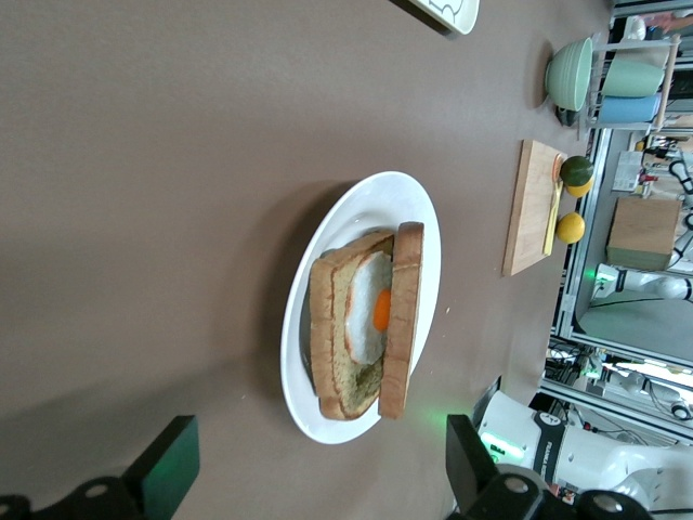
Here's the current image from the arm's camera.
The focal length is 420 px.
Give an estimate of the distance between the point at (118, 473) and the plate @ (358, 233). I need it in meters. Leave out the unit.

0.225

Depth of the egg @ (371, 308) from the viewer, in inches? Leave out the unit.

12.5

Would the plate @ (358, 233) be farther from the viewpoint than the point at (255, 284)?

Yes

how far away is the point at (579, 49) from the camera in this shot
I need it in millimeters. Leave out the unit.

715

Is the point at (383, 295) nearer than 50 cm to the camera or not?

Yes

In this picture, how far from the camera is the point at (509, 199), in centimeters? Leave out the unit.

71.1

